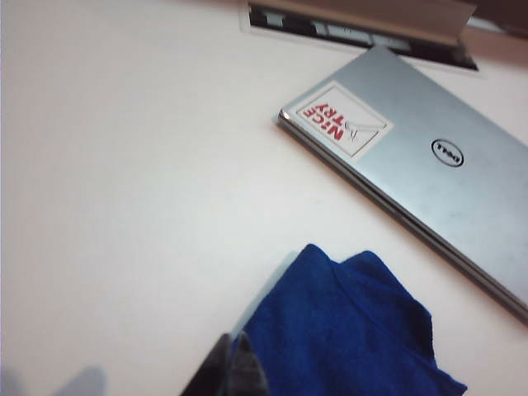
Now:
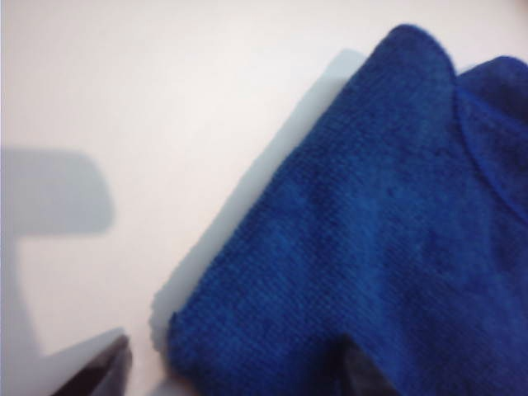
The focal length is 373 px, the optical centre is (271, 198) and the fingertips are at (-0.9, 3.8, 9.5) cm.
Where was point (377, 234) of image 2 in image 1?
[303, 330]
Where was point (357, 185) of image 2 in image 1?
[291, 308]
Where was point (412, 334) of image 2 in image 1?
[323, 378]
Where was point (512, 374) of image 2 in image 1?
out of view
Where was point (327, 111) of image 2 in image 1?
[279, 279]
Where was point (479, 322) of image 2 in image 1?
[356, 373]
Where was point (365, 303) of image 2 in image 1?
[298, 361]
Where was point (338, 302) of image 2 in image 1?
[285, 358]
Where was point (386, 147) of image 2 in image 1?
[303, 292]
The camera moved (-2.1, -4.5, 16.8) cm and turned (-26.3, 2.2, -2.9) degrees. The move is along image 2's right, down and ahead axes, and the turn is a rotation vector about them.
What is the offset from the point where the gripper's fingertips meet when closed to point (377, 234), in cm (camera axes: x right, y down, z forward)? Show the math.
Same point in image 1: (303, 330)
Lens distortion: small
Without the rotation = (303, 330) rotated by (26.3, -2.2, 2.9) degrees = (285, 154)
Parallax in x = 285 - 377 = -92 px
Pixels from centre = 285 - 271 = 14 px
Depth = (focal length * move right - pixels from centre * move ahead) / parallax = (373 * (-2.1) - 14 * 16.8) / (-92) = (-783.3 - 235.2) / (-92) = -1018.5 / (-92) = 11.1 cm
Right of the camera = (x - centre x) * depth / focal length = (377 - 271) * 11.1 / 373 = 3.2 cm
Down from the camera = (y - centre y) * depth / focal length = (234 - 198) * 11.1 / 373 = 1.1 cm
From the fingertips = (right, down, depth) - fingertips = (3.2, 1.1, 11.1) - (-0.9, 3.8, 9.5) = (4.1, -2.7, 1.6) cm
Between the fingers? no
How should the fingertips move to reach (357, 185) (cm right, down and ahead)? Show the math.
Same point in image 1: (291, 308)
Lens distortion: small
Without the rotation = (291, 308) rotated by (26.3, -2.2, 2.9) degrees = (275, 134)
Parallax in x = 275 - 357 = -82 px
Pixels from centre = 275 - 271 = 4 px
Depth = (focal length * move right - pixels from centre * move ahead) / parallax = (373 * (-2.1) - 4 * 16.8) / (-82) = (-783.3 - 67.2) / (-82) = -850.5 / (-82) = 10.4 cm
Right of the camera = (x - centre x) * depth / focal length = (357 - 271) * 10.4 / 373 = 2.4 cm
Down from the camera = (y - centre y) * depth / focal length = (185 - 198) * 10.4 / 373 = -0.4 cm
From the fingertips = (right, down, depth) - fingertips = (2.4, -0.4, 10.4) - (-0.9, 3.8, 9.5) = (3.3, -4.2, 0.9) cm
Between the fingers? no
